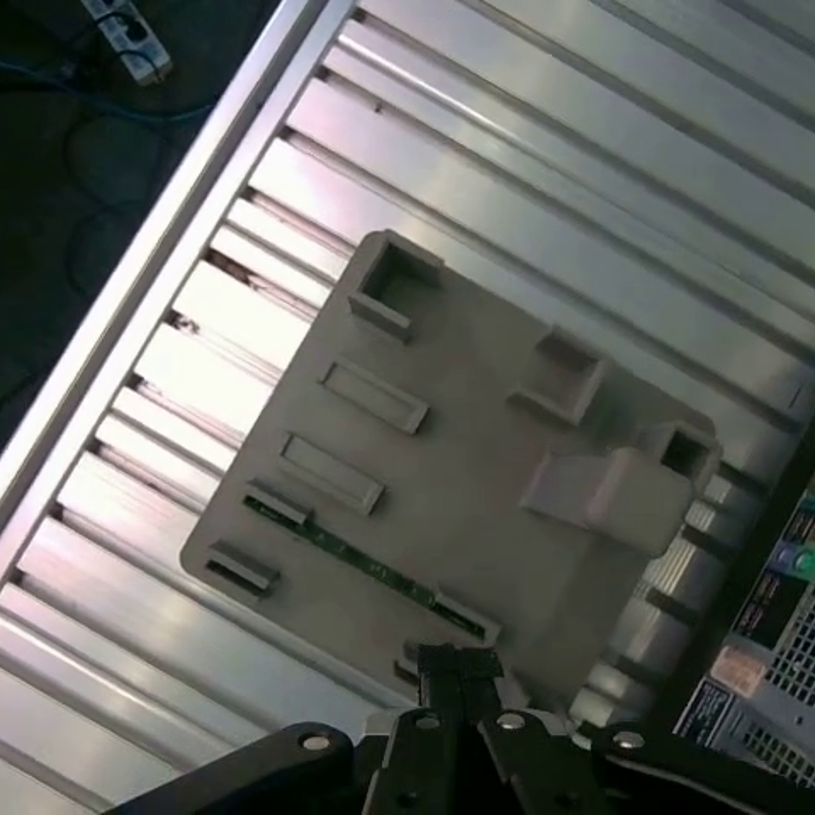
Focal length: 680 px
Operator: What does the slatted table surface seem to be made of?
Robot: It seems to be made of shiny silver metal, perhaps aluminium.
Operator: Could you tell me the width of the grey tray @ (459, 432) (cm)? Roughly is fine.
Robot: 22
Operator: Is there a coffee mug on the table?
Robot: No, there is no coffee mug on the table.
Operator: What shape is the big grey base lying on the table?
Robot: It is roughly a square or rectangle with rounded corners.
